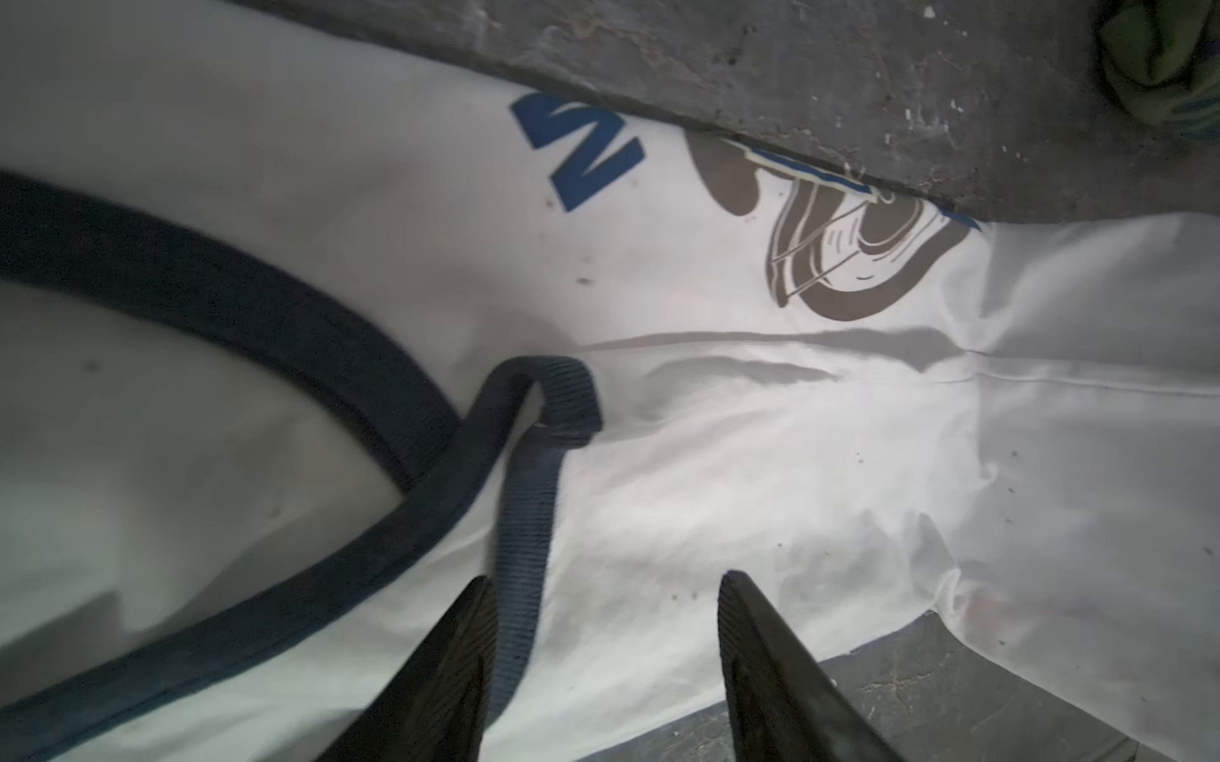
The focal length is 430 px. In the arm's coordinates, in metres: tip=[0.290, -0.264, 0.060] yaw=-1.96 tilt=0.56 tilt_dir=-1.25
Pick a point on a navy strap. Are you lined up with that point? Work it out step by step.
Navy strap: at (528, 528)
Spot straight below the gripper: (557, 537)
Gap right in the image ≈ -0.009 m
Gap up in the image ≈ 0.005 m
Image right, in the arm's axes = (cos(yaw), sin(yaw)) = (cos(-1.96), sin(-1.96)) = (-0.379, -0.925)
Image up, in the arm's axes = (-sin(yaw), cos(yaw)) = (0.925, -0.379)
Move = gap right × image right + gap up × image up = -0.009 × (-0.379, -0.925) + 0.005 × (0.925, -0.379) = (0.008, 0.006) m
Target = tip + move = (0.290, -0.264) + (0.008, 0.006) = (0.298, -0.258) m
Length of the move = √(0.008² + 0.006²) = 0.010 m
Lined up (within 0.02 m)? 0.010 < 0.02, so yes
